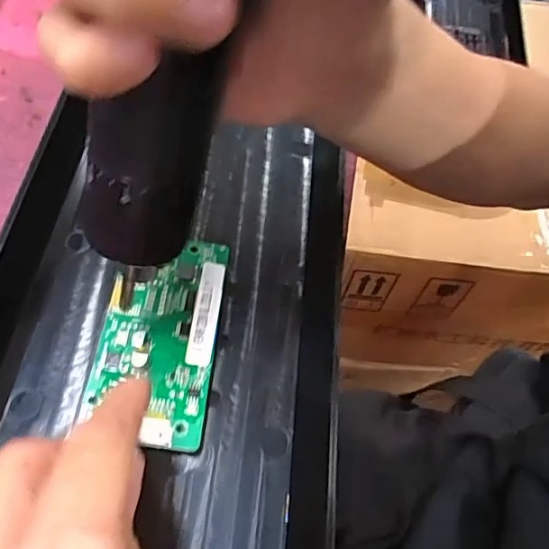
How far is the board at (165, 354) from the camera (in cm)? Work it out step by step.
Opposite edges: (193, 240), (158, 449)
True size: about 9.0 cm
Size in the image = sqrt((193 - 158)^2 + (449 - 240)^2) = 212 px
Focal length: about 540 px
Depth = focal length * true size / size in the image = 540 * 9.0 / 212 = 22.9 cm
